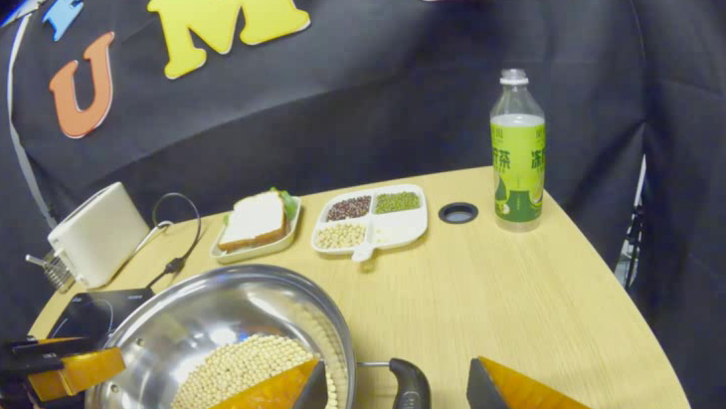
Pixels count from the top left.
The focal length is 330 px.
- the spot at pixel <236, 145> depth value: 69 centimeters
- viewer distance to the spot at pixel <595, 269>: 26 centimeters
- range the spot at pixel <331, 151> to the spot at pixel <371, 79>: 20 centimeters
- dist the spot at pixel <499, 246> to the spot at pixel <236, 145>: 61 centimeters
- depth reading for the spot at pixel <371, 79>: 62 centimeters
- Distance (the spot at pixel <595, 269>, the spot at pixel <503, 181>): 15 centimeters
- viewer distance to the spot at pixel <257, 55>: 60 centimeters
